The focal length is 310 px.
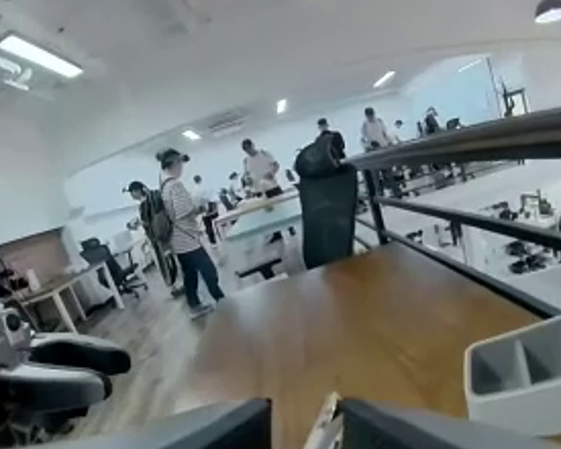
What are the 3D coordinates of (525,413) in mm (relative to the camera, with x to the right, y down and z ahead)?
(222, 171, 200)

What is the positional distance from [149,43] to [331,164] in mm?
3887

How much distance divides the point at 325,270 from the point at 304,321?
0.29 metres

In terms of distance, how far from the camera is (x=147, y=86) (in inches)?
153.94

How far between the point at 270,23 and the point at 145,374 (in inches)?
167.68

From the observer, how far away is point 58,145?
404.4cm

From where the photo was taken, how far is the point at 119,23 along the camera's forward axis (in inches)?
123.19

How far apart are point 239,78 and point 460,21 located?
3318 millimetres

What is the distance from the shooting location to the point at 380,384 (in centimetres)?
36.9

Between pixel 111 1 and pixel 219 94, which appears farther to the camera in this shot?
pixel 219 94

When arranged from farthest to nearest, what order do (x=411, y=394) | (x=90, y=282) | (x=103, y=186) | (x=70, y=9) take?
1. (x=103, y=186)
2. (x=90, y=282)
3. (x=70, y=9)
4. (x=411, y=394)

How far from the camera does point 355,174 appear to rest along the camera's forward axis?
119.3 cm

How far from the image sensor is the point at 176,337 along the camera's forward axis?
2650 mm

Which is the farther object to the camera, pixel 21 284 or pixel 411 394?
pixel 21 284

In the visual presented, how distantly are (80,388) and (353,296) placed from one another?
0.56 m

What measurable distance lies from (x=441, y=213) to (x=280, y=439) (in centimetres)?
81.2

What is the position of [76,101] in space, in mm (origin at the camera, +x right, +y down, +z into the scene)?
(-2952, -1799, 3905)

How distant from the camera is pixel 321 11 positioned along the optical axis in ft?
12.19

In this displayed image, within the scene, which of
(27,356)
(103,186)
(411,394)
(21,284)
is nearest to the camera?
(27,356)

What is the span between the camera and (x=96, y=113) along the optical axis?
3.97 meters

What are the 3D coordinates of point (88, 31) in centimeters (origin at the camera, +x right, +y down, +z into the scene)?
(-224.8, -225.3, 299.1)

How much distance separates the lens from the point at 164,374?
2058 millimetres

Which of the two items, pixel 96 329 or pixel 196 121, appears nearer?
pixel 96 329
